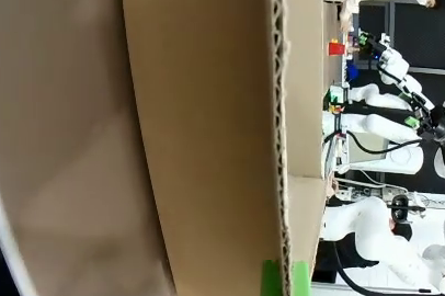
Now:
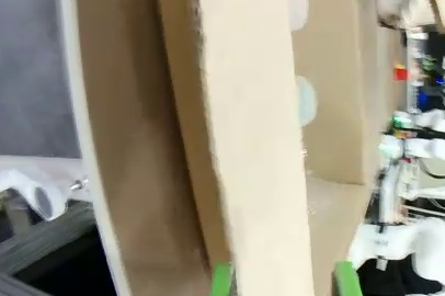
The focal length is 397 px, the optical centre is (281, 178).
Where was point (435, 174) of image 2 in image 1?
[369, 149]
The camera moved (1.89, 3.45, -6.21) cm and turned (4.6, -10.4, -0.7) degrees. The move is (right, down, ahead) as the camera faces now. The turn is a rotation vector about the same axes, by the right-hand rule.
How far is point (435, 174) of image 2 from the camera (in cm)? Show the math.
Same point in image 1: (369, 149)
Lens distortion: too large to triangulate
Depth ≈ 233.6 cm
